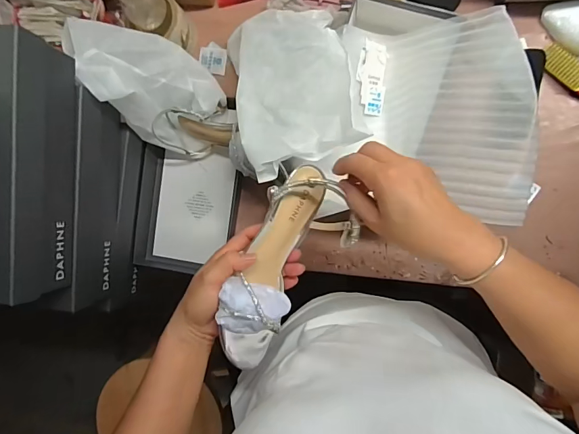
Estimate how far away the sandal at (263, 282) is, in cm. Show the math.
Opposite edges: (318, 169), (227, 357)
Real size ≈ 22.7 cm
Size in pixels = √((318 - 227)² + (357 - 169)²) = 209 px
Focal length ≈ 390 px
Depth = focal length × real size / size in pixels = 390 × 22.7 / 209 = 42.4 cm
